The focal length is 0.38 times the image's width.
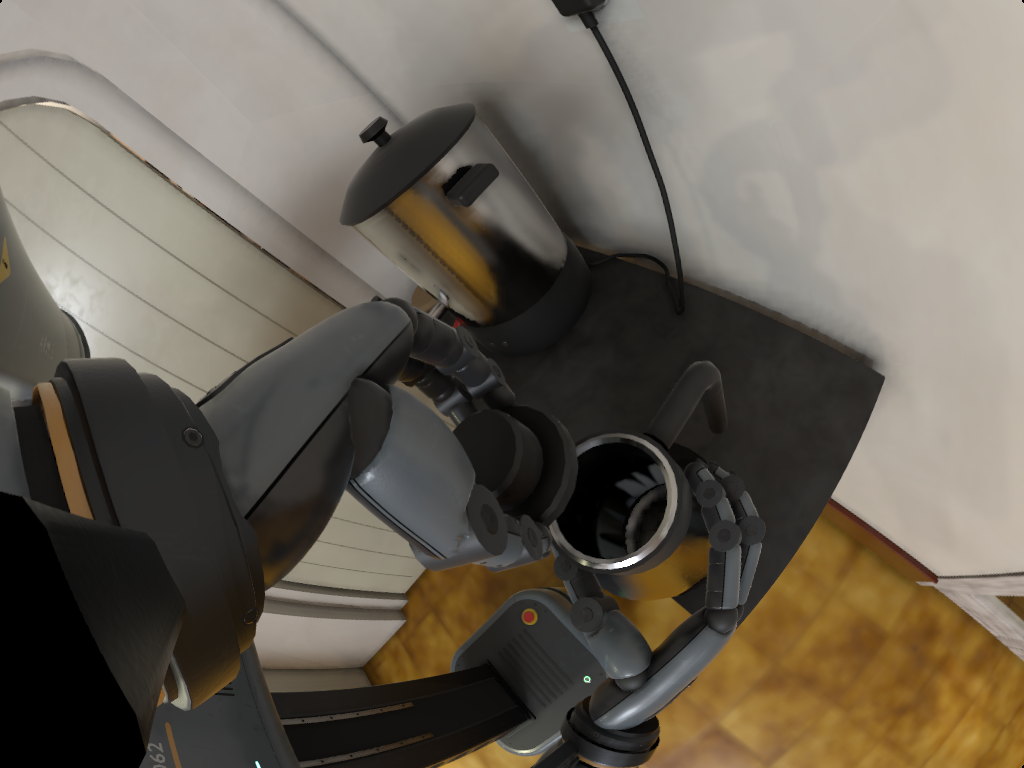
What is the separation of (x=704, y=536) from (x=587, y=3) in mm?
366

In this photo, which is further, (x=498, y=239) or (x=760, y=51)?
(x=498, y=239)

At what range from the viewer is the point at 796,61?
0.429 ft

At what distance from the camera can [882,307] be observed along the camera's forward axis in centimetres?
23.3

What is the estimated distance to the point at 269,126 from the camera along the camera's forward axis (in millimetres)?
453

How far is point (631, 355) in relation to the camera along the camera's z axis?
45.4cm

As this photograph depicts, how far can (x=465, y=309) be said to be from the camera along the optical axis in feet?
1.552

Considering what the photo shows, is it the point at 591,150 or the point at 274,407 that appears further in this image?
the point at 591,150

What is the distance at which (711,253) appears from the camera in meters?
0.393

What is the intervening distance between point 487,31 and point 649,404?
0.444 meters

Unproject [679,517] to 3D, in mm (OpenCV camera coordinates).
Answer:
(79, 63, 163)

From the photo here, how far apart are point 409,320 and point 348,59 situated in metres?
0.666

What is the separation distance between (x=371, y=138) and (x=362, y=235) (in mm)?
110

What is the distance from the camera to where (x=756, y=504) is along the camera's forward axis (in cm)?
30.6

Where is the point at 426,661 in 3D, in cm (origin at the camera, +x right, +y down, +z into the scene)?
(-34.5, 111.8, 124.4)

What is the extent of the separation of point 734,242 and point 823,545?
97.0 cm

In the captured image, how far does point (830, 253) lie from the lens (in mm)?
247

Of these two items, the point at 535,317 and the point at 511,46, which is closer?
the point at 511,46

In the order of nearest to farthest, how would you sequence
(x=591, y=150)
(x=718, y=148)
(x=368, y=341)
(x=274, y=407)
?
(x=274, y=407)
(x=368, y=341)
(x=718, y=148)
(x=591, y=150)

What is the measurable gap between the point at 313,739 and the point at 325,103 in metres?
1.081

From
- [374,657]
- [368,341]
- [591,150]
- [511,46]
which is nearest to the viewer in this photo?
[368,341]

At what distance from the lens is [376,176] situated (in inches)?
12.81

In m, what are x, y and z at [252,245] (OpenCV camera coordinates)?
(-0.512, -0.273, 0.604)
